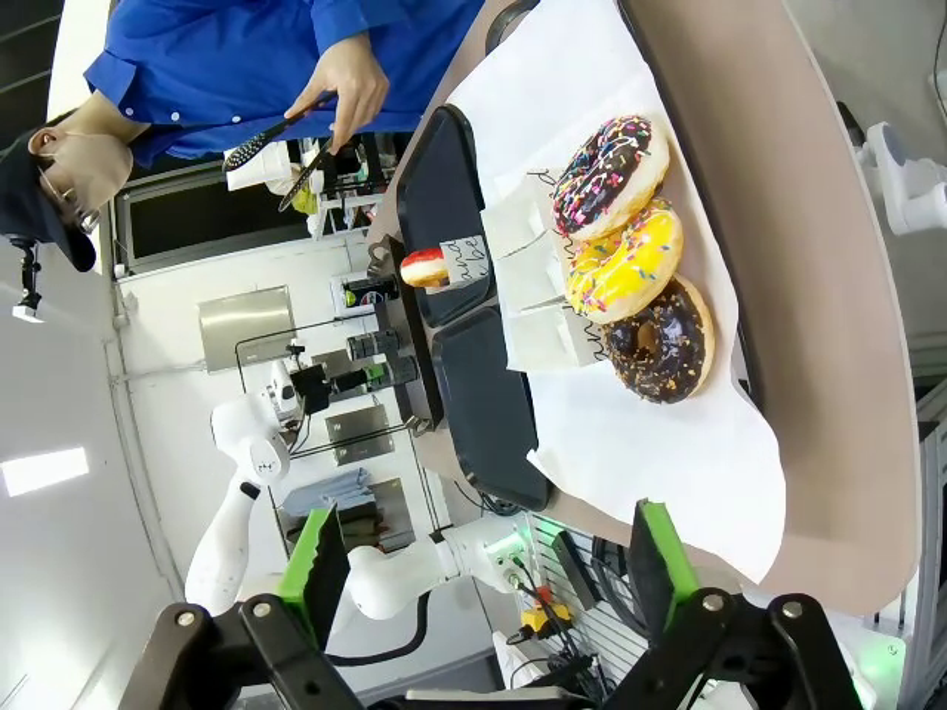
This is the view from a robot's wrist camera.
To get the paper seen at (696,460) over to the glazed donut, would it have to go right or left in the image? left
Does the glazed donut have a width smaller than 11 cm? Return a boolean. true
Down or up in the picture: which way must the paper seen at (696,460) go to end up at the glazed donut? up
Moving the glazed donut so it sits at the paper seen at (696,460): farther from the camera, or closer to the camera? closer
